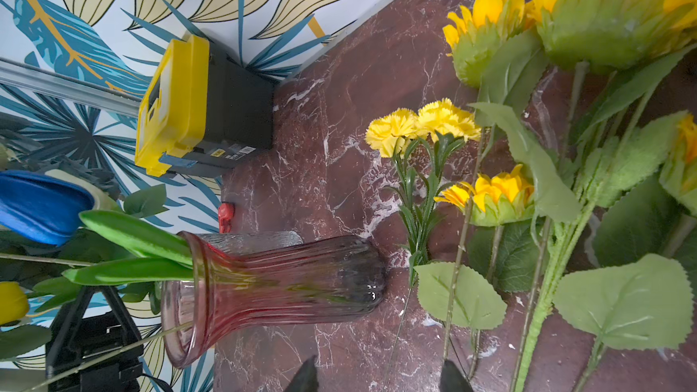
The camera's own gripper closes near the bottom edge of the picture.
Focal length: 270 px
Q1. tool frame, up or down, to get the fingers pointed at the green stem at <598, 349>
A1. Down

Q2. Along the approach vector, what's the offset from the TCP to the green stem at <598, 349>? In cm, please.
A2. ~7.8 centimeters

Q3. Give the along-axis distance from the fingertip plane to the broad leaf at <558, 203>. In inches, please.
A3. ~4.2 inches

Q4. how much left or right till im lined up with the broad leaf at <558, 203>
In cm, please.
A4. Right: 12.3 centimeters

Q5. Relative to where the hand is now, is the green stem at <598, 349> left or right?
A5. Right

